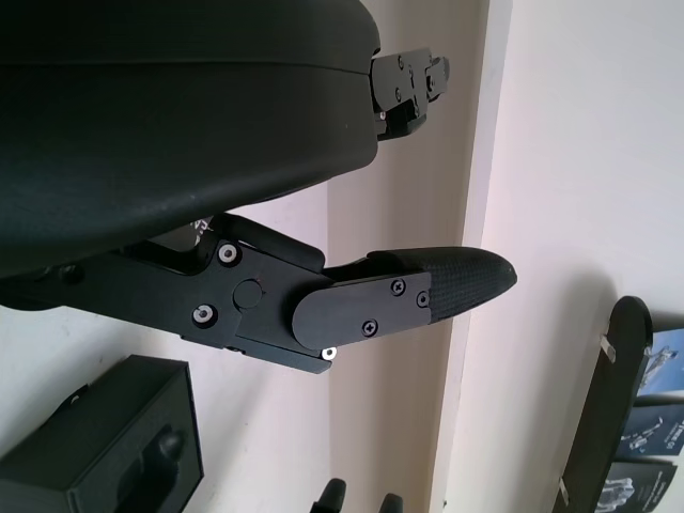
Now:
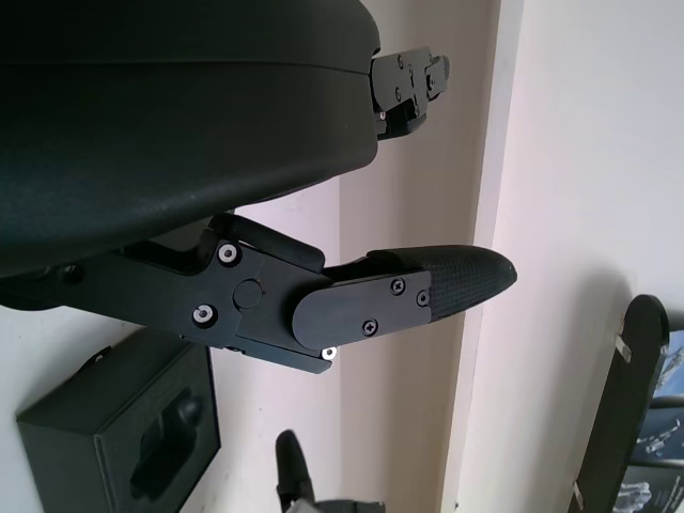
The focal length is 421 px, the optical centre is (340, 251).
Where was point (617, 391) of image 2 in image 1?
[602, 391]
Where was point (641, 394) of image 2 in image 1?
[625, 393]
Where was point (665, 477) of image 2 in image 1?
[647, 472]
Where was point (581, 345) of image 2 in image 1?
[568, 346]
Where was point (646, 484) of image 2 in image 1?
[629, 480]
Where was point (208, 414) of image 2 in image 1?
[190, 446]
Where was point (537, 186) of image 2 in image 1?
[524, 190]
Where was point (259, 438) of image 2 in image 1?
[245, 453]
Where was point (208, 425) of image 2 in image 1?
[190, 458]
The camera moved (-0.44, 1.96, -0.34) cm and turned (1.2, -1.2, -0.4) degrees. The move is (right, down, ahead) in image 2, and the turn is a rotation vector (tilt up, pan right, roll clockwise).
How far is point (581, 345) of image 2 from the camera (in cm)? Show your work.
Same point in image 1: (568, 346)
Lens distortion: small
Corrected for the turn = (568, 346) rotated by (-1.2, 1.2, 0.4) degrees = (580, 358)
Shift in y = 358 - 345 = 13 px
Pixels from centre = 358 - 251 = 107 px
Depth = (focal length * move down - pixels from centre * move ahead) / shift = (421 * 1.96 - 107 * (-0.34)) / 13 = (825.16 - (-36.38)) / 13 = 861.54 / 13 = 66.3 cm
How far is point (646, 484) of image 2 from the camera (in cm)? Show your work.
Same point in image 1: (629, 480)
Lens distortion: small
Corrected for the turn = (629, 480) rotated by (-1.2, 1.2, 0.4) degrees = (644, 497)
Shift in y = 497 - 484 = 13 px
Pixels from centre = 497 - 251 = 246 px
Depth = (focal length * move down - pixels from centre * move ahead) / shift = (421 * 1.96 - 246 * (-0.34)) / 13 = (825.16 - (-83.64)) / 13 = 908.8 / 13 = 69.9 cm
